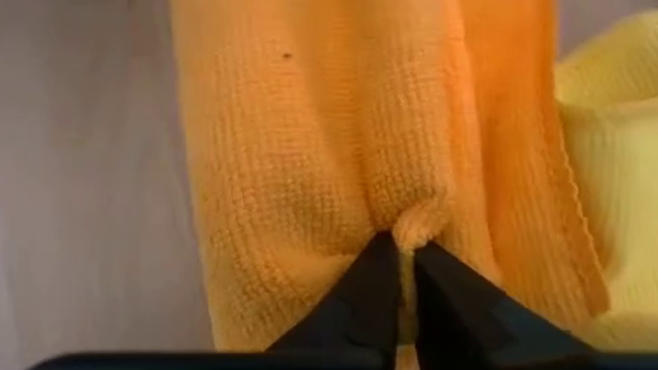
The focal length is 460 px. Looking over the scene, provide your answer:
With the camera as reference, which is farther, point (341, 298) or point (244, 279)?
point (244, 279)

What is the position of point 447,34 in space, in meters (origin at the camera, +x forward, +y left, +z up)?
(0.107, -0.028, 0.036)

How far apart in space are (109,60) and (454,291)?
10.9cm

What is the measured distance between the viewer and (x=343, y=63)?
10.9 cm

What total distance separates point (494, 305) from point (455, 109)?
0.053 m

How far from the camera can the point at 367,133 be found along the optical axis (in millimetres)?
103

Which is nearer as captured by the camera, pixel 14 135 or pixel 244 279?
pixel 244 279

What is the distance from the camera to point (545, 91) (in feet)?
0.380

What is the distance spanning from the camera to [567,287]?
0.105 meters

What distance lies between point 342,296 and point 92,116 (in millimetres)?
90

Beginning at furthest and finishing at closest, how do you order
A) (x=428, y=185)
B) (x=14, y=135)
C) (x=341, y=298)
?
(x=14, y=135)
(x=428, y=185)
(x=341, y=298)

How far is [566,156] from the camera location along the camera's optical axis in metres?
0.112

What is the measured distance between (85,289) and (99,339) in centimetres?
1.2

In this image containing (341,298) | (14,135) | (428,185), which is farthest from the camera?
(14,135)

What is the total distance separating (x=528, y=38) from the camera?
0.122m

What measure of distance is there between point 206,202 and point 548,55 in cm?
9.6

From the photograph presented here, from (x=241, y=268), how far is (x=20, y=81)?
0.269 ft

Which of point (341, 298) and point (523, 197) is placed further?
point (523, 197)

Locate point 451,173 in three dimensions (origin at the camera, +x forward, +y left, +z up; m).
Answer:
(0.099, -0.027, 0.002)

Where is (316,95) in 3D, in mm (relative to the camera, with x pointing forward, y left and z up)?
(108, 3, 21)

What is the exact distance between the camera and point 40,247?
0.118m

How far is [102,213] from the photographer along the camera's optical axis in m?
0.120

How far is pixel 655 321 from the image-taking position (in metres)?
0.106
